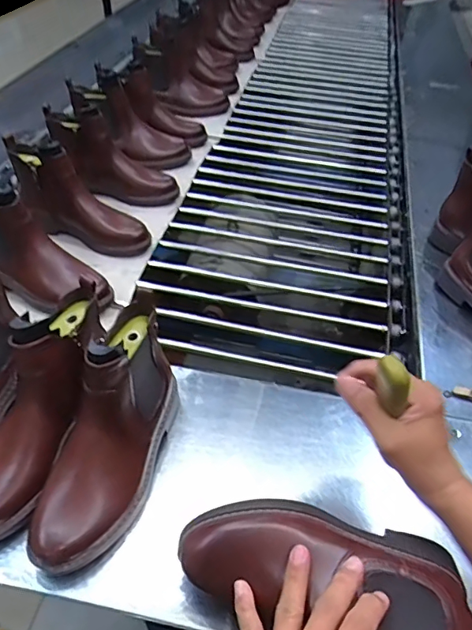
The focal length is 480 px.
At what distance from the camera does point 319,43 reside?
193.3cm

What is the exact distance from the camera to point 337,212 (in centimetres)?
104.7

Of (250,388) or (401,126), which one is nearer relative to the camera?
(250,388)

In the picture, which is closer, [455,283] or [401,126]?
[455,283]

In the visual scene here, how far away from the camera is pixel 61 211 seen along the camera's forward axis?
852 millimetres

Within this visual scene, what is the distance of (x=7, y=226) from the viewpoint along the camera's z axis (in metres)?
0.733

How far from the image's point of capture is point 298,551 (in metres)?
0.387

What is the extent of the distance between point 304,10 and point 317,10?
58mm

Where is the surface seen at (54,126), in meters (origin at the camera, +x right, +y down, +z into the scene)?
(-0.339, -0.349, 0.910)

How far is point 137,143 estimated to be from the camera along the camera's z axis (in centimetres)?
108.1

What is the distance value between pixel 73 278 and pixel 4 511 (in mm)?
404

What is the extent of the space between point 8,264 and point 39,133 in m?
0.487

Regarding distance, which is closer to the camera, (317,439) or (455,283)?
(317,439)

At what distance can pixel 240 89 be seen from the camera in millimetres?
1414

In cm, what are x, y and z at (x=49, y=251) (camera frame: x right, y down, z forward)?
(-29.5, -9.9, 76.2)

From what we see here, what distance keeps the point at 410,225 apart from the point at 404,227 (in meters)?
0.011

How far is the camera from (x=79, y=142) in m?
0.919

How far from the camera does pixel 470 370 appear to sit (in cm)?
68.6

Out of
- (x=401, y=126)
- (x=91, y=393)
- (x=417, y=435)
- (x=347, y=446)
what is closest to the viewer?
(x=417, y=435)

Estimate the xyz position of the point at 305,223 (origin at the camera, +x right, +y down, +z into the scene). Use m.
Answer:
(0.150, -0.195, 1.044)

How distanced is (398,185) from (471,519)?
0.836 metres

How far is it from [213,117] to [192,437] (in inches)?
37.85

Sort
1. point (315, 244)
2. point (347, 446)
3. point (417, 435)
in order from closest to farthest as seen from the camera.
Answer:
1. point (417, 435)
2. point (347, 446)
3. point (315, 244)
